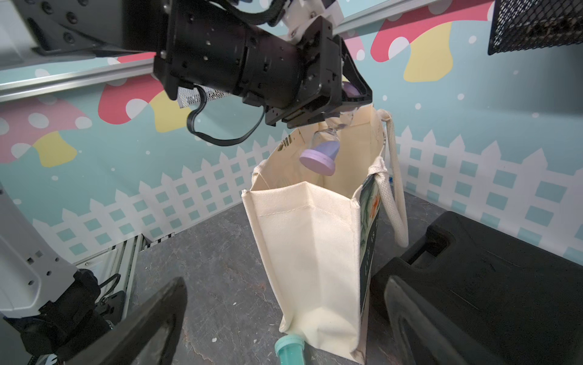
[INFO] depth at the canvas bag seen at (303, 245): 242 millimeters
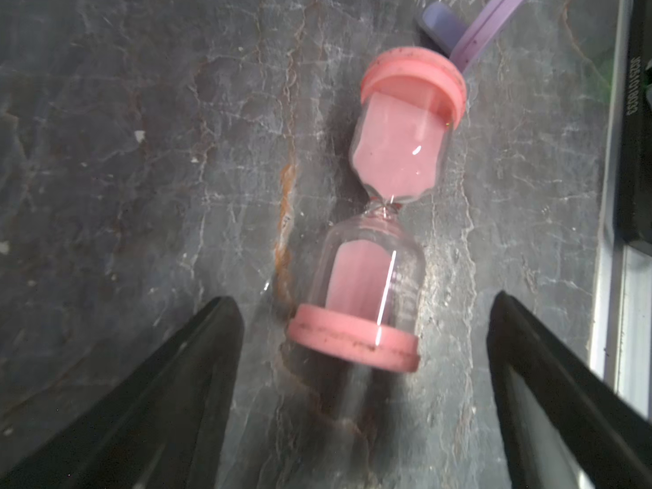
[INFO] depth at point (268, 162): 130 millimeters
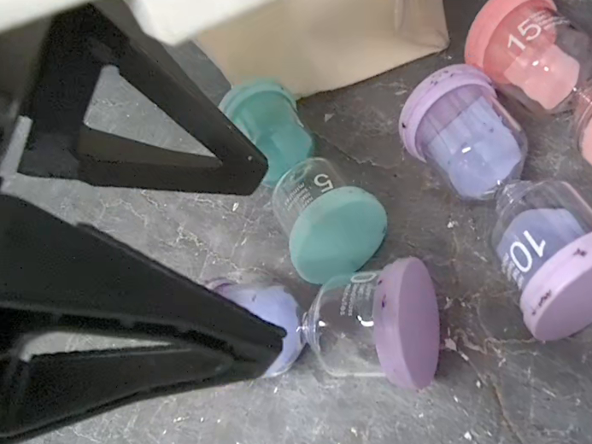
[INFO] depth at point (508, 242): 187 millimeters
